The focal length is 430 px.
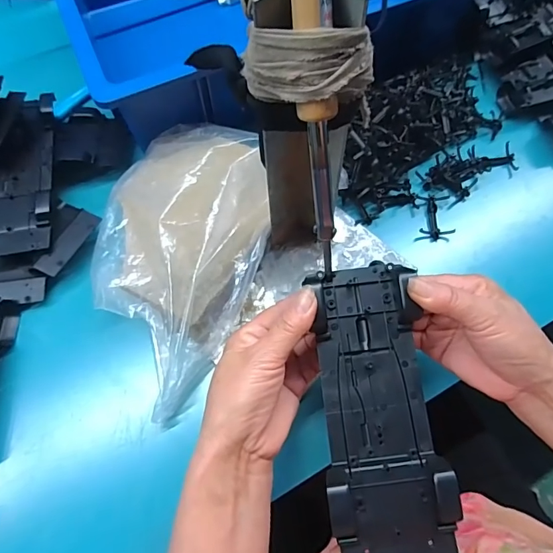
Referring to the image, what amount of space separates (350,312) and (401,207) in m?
0.19

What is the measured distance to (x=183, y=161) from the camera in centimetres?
40.3

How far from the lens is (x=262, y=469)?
0.29 meters

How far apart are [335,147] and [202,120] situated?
20.3cm

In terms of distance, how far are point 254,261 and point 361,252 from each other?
0.356ft

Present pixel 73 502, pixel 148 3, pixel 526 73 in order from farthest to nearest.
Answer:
1. pixel 148 3
2. pixel 526 73
3. pixel 73 502

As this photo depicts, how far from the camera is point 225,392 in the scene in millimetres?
277

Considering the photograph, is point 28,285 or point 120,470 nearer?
point 120,470

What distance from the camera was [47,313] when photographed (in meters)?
0.41

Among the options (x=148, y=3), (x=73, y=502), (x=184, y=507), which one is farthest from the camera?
(x=148, y=3)

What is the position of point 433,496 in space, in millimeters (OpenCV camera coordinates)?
(99, 138, 276)

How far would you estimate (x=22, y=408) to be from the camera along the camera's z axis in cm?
38.0

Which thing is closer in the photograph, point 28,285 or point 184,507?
point 184,507

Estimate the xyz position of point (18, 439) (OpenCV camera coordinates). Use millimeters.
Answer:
(-214, 135, 372)

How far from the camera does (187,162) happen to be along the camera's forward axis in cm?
40.1

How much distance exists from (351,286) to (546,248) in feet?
0.81

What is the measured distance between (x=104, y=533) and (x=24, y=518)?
6.4 centimetres

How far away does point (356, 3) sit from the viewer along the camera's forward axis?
20.5 cm

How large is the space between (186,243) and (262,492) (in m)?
0.21

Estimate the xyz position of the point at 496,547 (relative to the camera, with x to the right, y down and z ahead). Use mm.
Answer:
(156, 190, 310)

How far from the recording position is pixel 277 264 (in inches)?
16.60

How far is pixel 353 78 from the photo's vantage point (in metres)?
0.22

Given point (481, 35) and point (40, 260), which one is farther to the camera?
point (481, 35)
